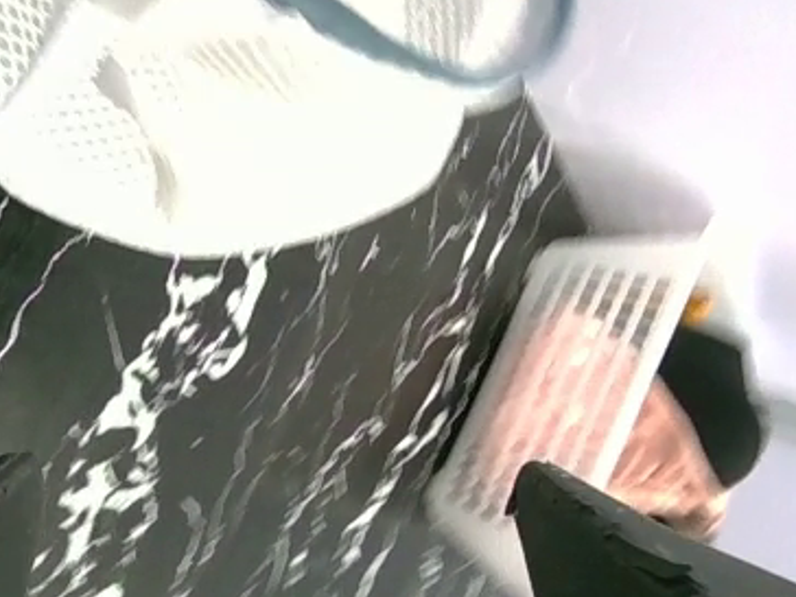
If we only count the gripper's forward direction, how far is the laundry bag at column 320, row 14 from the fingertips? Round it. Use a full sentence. Looking down the gripper's axis, the fingertips are behind the laundry bag at column 320, row 14 by 7 cm.
